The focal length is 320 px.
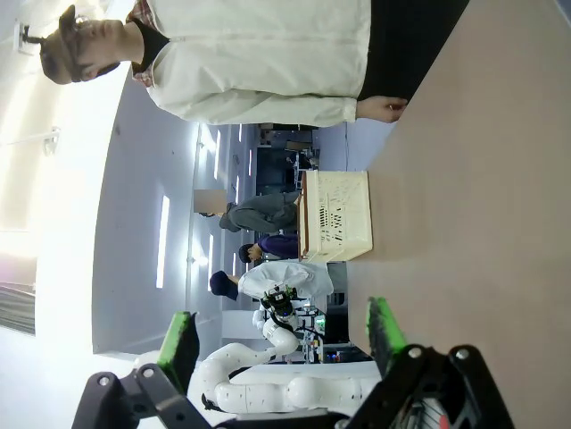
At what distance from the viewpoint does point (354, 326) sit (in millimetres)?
1150

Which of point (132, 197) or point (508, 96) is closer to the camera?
point (508, 96)

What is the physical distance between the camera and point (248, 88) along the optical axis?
2.578ft

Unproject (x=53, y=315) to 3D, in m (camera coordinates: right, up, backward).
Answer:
(-1.838, -0.753, -2.003)

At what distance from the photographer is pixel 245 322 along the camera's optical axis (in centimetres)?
581.7

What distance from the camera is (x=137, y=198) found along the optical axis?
2.959 m

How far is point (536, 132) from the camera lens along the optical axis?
26.2cm

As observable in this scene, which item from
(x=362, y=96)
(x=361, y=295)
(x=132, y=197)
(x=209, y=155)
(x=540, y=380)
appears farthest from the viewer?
(x=209, y=155)

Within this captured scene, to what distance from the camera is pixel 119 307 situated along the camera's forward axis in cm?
247.9

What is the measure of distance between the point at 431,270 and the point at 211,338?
5284mm

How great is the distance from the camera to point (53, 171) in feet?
7.425

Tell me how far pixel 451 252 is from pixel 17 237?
3.126 m

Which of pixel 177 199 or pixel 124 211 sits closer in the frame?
pixel 124 211

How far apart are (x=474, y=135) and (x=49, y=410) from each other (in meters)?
3.125

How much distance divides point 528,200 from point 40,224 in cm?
303.4

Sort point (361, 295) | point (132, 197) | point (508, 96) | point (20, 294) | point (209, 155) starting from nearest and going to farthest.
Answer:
point (508, 96) → point (361, 295) → point (20, 294) → point (132, 197) → point (209, 155)

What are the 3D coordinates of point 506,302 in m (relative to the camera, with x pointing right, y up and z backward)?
(0.271, -0.100, -0.321)

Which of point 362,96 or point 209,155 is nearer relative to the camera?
point 362,96

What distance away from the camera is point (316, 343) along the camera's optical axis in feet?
10.067

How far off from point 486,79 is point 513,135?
0.095 meters

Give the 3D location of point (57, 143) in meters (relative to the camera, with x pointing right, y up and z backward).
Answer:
(-2.052, 0.695, -2.320)

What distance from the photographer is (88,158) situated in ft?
7.660

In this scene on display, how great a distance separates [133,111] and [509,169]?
10.501 feet
